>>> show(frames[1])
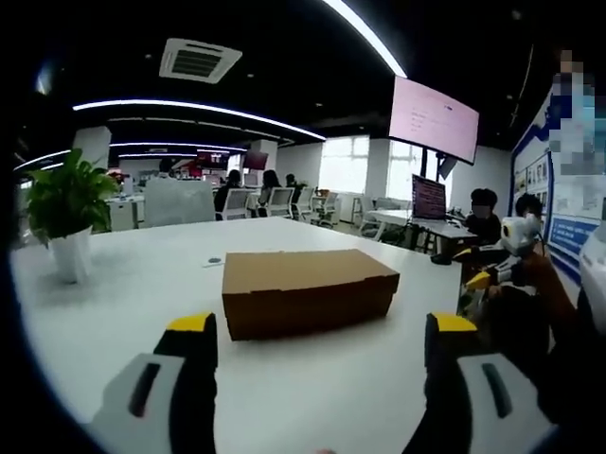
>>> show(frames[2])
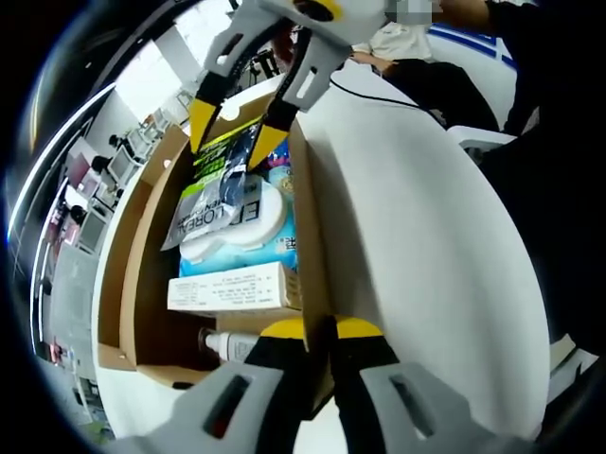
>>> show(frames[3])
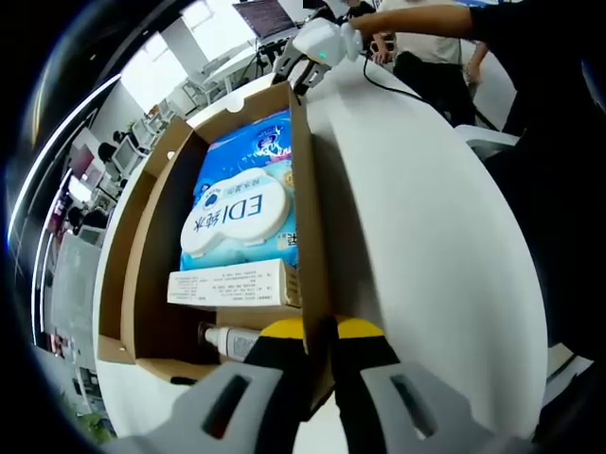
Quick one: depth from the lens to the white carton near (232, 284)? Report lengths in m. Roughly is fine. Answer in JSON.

{"value_m": 0.1}

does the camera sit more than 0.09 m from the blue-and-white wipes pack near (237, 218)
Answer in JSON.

{"value": true}

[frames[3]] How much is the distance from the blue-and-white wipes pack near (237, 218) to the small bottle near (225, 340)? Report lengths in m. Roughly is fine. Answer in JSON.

{"value_m": 0.1}

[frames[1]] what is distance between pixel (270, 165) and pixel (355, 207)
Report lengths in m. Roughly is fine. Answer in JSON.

{"value_m": 2.9}

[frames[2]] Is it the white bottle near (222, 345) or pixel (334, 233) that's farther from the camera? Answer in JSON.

{"value": "pixel (334, 233)"}

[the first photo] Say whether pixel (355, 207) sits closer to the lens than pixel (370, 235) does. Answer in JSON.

{"value": false}

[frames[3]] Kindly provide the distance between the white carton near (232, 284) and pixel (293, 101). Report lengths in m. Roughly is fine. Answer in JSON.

{"value_m": 0.2}

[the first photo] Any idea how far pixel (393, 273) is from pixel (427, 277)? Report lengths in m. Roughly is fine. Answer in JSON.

{"value_m": 0.3}

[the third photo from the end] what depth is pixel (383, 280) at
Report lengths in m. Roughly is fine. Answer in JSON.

{"value_m": 0.3}

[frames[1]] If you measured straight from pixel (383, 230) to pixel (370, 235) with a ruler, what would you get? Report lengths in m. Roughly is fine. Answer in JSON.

{"value_m": 0.4}

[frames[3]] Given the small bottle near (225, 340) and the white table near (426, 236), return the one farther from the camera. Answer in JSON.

{"value": "white table"}

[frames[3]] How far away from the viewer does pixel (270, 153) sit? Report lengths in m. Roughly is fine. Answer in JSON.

{"value_m": 0.2}

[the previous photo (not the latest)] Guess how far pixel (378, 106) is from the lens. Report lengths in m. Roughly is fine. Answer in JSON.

{"value_m": 0.3}

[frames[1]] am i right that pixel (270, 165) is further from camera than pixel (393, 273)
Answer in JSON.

{"value": true}

